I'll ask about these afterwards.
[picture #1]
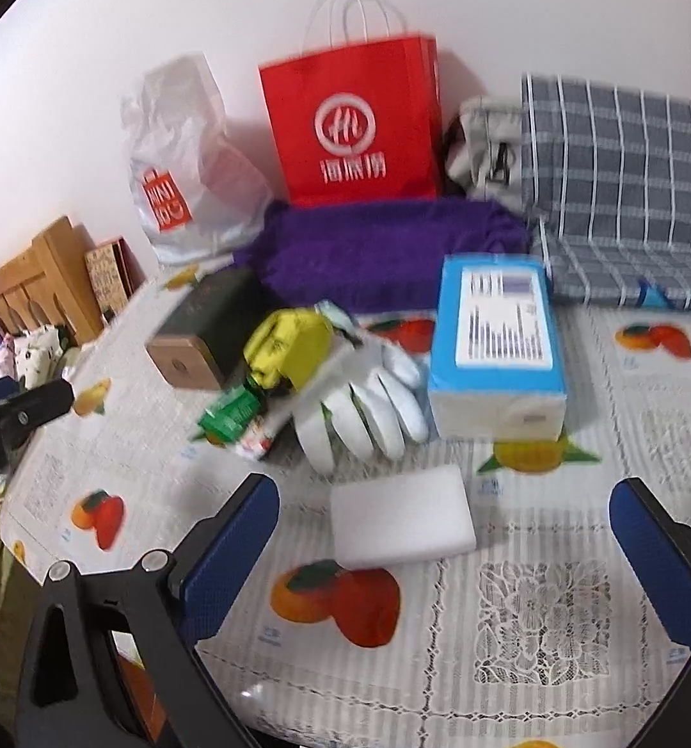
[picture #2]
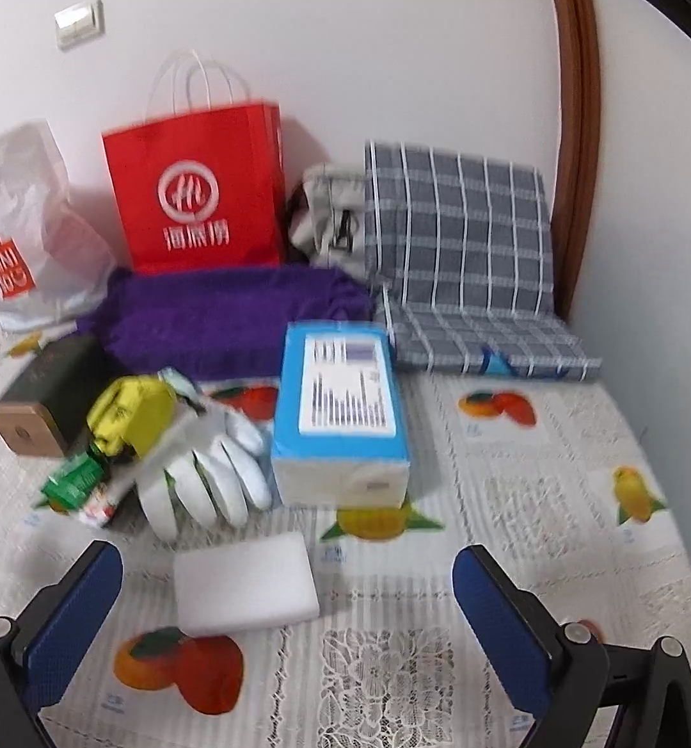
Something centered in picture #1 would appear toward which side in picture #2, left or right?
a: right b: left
b
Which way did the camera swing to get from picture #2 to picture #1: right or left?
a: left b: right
a
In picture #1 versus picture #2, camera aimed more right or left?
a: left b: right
a
